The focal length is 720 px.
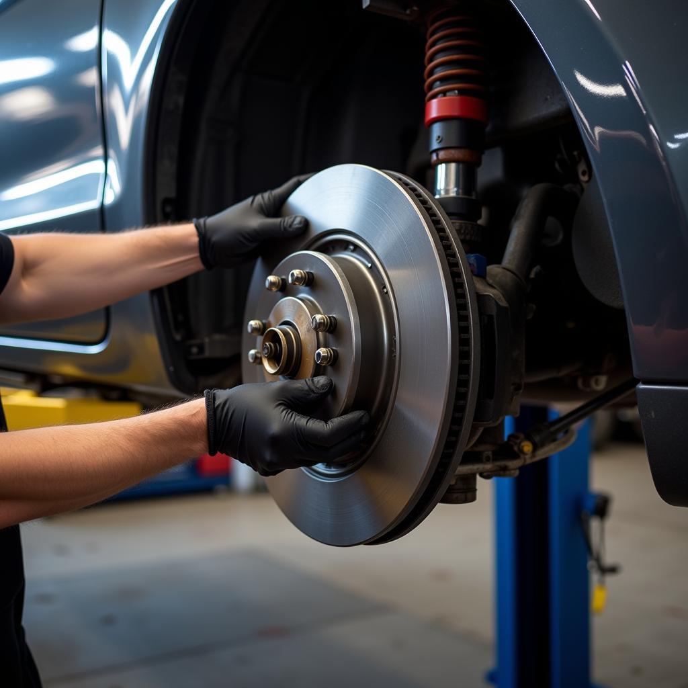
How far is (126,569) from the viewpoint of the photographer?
2.71 meters

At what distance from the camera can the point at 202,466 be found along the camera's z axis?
3986mm

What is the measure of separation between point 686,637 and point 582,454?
0.85 m

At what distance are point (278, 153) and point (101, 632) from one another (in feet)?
5.28

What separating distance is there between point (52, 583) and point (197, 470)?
1465 millimetres

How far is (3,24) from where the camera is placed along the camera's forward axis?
120 centimetres

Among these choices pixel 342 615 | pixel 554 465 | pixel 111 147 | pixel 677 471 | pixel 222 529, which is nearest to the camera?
pixel 677 471

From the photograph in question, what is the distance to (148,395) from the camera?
1.41 meters

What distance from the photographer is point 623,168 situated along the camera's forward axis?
1.72ft

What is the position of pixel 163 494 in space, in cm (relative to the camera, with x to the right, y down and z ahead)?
(-99, 83, 394)

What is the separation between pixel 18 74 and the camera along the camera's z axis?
114 cm

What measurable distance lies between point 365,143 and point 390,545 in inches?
92.2

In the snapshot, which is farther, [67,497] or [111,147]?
[111,147]

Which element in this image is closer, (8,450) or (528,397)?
(8,450)

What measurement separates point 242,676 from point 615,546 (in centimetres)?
186

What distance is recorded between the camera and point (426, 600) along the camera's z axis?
2.37 meters

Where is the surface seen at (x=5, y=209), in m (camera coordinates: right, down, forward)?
(-0.59, -0.23, 1.24)

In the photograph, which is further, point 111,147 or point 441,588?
point 441,588

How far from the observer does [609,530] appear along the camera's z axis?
3.31 m

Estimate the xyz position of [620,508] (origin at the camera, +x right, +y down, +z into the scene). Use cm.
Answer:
(144, 85, 372)

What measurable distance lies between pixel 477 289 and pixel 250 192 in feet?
1.72

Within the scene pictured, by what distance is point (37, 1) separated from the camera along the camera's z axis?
1.12m

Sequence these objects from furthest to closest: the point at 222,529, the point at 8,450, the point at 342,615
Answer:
the point at 222,529, the point at 342,615, the point at 8,450
